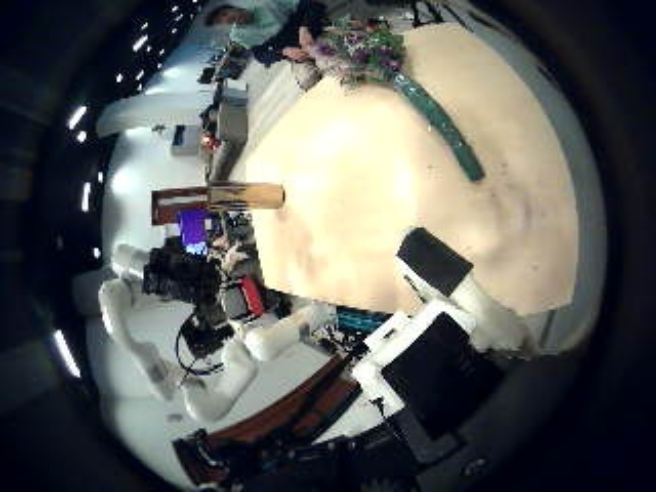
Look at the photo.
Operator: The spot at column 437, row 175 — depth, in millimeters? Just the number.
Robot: 254
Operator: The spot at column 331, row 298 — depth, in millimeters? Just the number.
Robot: 508
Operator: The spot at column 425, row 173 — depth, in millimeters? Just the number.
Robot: 271
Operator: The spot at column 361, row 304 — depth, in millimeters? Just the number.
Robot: 426
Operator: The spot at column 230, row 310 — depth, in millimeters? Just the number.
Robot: 1686
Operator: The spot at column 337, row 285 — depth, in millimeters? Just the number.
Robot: 482
